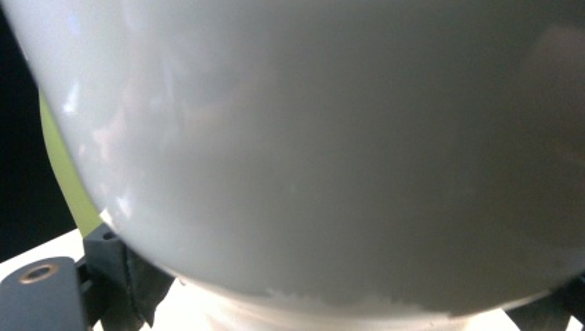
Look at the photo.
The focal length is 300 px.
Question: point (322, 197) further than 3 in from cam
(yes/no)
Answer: No

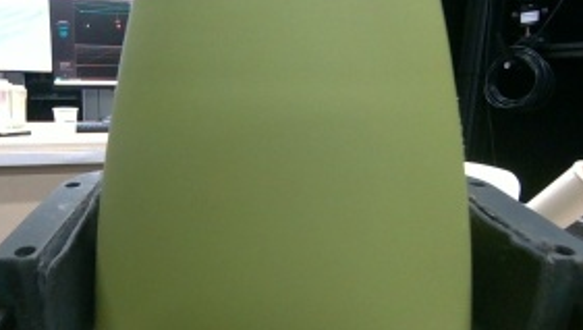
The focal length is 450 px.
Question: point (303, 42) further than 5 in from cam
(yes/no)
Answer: No

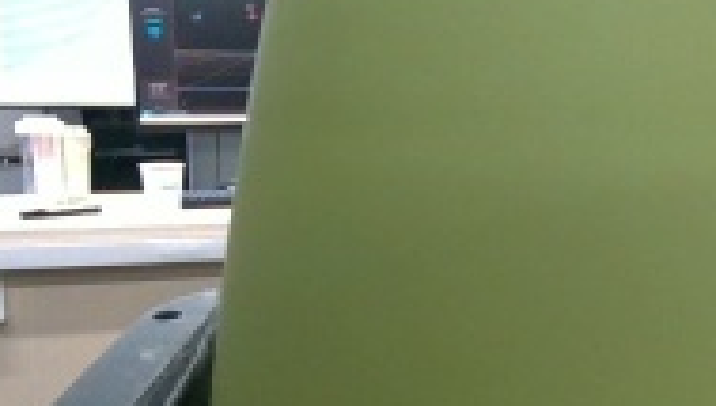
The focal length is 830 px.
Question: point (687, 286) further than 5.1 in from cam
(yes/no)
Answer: No

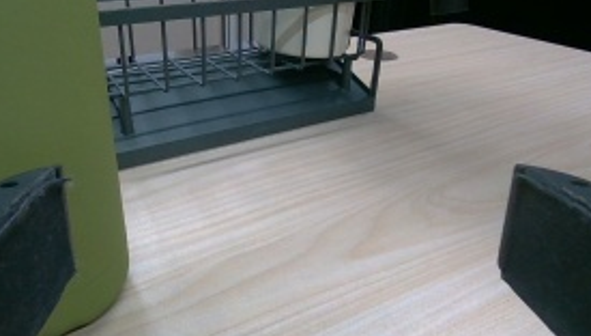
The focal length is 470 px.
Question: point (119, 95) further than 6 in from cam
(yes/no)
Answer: Yes

